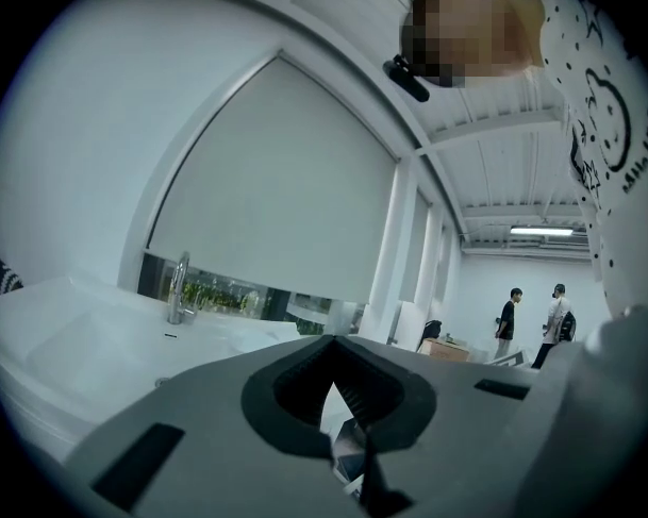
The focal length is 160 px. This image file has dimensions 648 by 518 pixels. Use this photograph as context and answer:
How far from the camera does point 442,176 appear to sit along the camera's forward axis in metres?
1.592

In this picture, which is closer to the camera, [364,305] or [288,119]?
[288,119]

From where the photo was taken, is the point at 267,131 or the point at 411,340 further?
the point at 411,340

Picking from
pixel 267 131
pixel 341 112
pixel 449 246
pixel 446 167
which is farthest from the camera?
pixel 449 246

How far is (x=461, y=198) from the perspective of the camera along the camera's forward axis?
6.568 feet

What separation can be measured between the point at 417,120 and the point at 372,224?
1.165 metres

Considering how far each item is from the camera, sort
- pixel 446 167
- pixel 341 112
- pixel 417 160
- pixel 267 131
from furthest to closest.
pixel 446 167 → pixel 417 160 → pixel 341 112 → pixel 267 131

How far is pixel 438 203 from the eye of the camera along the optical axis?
195.6 centimetres

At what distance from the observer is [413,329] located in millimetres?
1787

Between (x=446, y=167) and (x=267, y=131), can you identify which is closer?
(x=267, y=131)

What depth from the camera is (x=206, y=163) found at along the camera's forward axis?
1.977ft

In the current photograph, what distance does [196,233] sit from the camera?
0.620 metres

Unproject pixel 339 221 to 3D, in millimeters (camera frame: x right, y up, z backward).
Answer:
(109, 258, -1085)

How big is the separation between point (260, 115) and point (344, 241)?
965mm

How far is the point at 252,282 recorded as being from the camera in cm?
78.8

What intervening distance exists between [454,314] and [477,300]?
567 millimetres

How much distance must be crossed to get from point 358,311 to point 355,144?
160.1cm

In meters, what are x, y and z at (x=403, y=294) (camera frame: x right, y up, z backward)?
(0.914, -0.408, -1.701)

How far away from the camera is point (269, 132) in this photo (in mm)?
749

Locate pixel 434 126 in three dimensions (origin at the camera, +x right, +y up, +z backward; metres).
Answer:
(1.152, 1.412, -1.170)

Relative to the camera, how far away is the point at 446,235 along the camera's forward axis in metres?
2.431

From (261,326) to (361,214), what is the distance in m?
1.022

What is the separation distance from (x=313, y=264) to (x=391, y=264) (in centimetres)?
70.0
